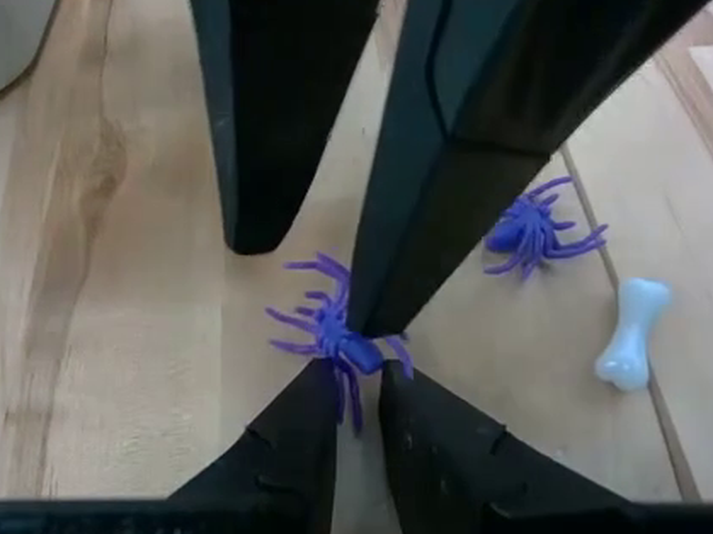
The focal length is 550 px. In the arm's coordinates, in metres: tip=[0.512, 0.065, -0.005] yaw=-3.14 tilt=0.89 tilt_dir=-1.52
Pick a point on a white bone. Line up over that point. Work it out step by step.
White bone: at (628, 332)
Spot straight below the gripper: (360, 385)
Gap right in the image ≈ 0.055 m
Gap up in the image ≈ 0.010 m
Image right, in the arm's axes = (cos(yaw), sin(yaw)) = (cos(-3.14), sin(-3.14)) = (-1.000, -0.002)
Image up, in the arm's axes = (-sin(yaw), cos(yaw)) = (0.002, -1.000)
Move = gap right · image right + gap up · image up = 0.055 · (-1.000, -0.002) + 0.010 · (0.002, -1.000) = (-0.055, -0.010) m
New position = tip + move = (0.512, 0.065) + (-0.055, -0.010) = (0.457, 0.055) m
Length of the move = √((-0.055)² + (-0.010)²) = 0.056 m
Lined up before moving (within 0.02 m)? 0.056 ≥ 0.02, so no
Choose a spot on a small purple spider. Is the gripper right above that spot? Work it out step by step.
Small purple spider: at (332, 332)
Spot straight below the gripper: (360, 385)
Gap right in the image ≈ -0.005 m
Gap up in the image ≈ 0.012 m
Image right, in the arm's axes = (cos(yaw), sin(yaw)) = (cos(-3.14), sin(-3.14)) = (-1.000, -0.002)
Image up, in the arm's axes = (-sin(yaw), cos(yaw)) = (0.002, -1.000)
Move = gap right · image right + gap up · image up = -0.005 · (-1.000, -0.002) + 0.012 · (0.002, -1.000) = (0.005, -0.012) m
New position = tip + move = (0.512, 0.065) + (0.005, -0.012) = (0.517, 0.053) m
Length of the move = √(0.005² + (-0.012)²) = 0.013 m
Lined up (within 0.02 m)? 0.013 < 0.02, so yes
